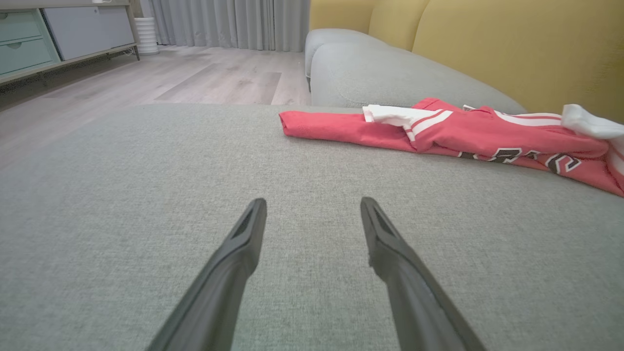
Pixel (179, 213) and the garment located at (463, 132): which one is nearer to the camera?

Pixel (179, 213)

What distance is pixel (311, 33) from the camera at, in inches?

Roughly 89.9 in

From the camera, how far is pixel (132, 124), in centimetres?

Roughly 31.7 cm

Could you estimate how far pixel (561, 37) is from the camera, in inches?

Roughly 23.4 in

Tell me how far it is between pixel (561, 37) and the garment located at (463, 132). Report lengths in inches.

Roughly 27.3 in

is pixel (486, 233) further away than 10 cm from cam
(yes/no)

Yes

